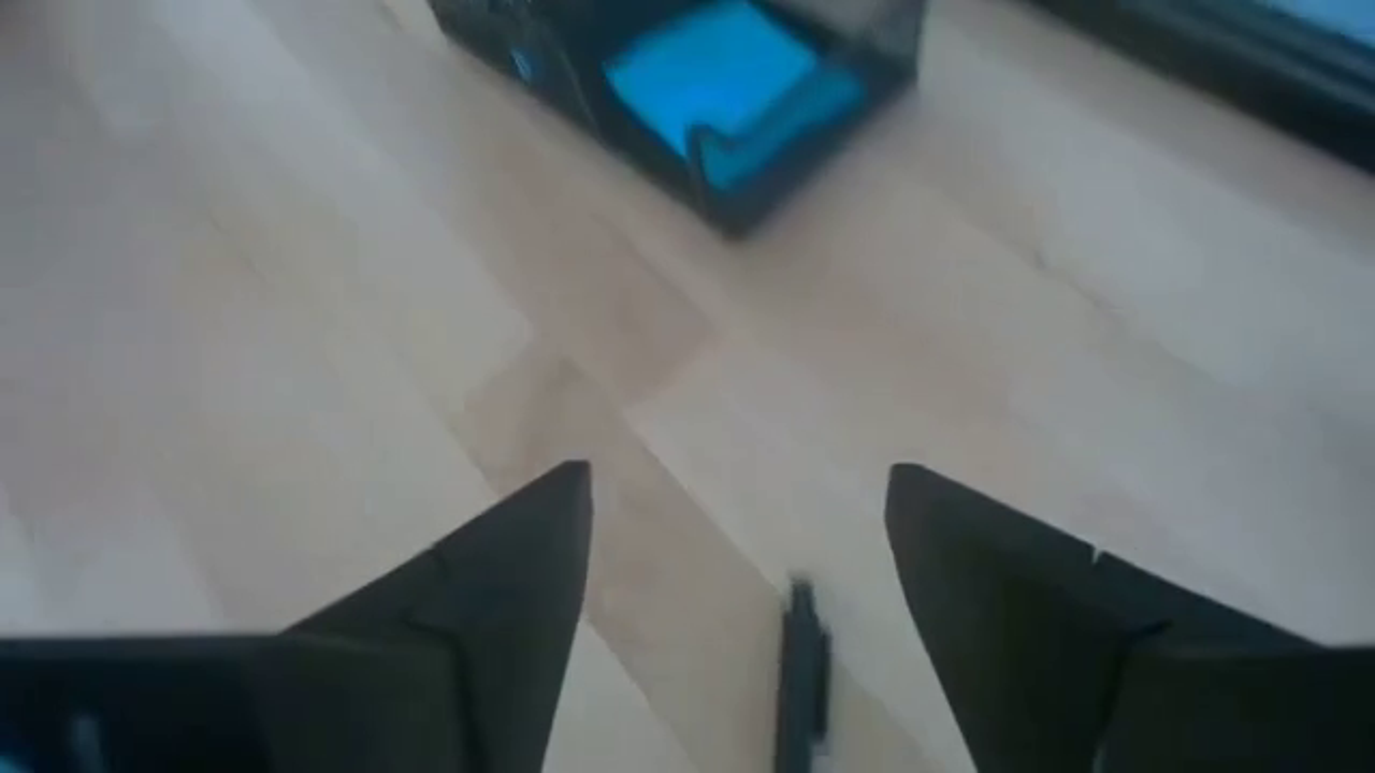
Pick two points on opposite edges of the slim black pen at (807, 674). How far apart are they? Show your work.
Real size ≈ 1.4 cm
Edge pixels: (777, 673), (829, 676)
Size in pixels = √((829 − 777)² + (676 − 673)²) = 52 px
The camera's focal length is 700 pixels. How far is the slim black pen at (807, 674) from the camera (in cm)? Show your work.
Depth = focal length × real size / size in pixels = 700 × 1.4 / 52 = 18.8 cm
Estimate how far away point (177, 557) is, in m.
0.240
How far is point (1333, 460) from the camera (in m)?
0.196
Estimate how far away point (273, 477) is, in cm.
24.8
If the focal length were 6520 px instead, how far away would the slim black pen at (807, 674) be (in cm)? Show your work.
Depth = focal length × real size / size in pixels = 6520 × 1.4 / 52 = 175.5 cm
